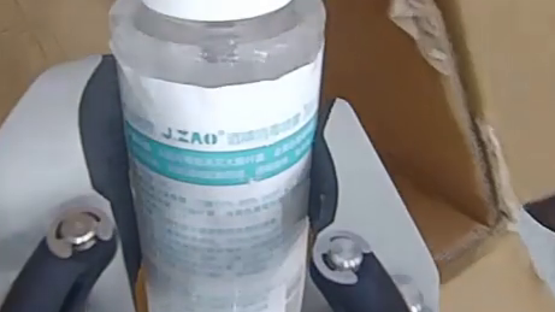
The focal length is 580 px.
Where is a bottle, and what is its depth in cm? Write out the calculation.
Location: (217, 37)
Edge pixels: (111, 31), (324, 31)
Apparent span = 324 - 111 = 213 px
Physical span ~ 3.8 cm
Distance = focal length * physical span / apparent span = 580 * 3.8 / 213 = 10.3 cm
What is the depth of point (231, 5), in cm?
9.5
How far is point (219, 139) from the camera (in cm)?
9.9
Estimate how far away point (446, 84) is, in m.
0.180
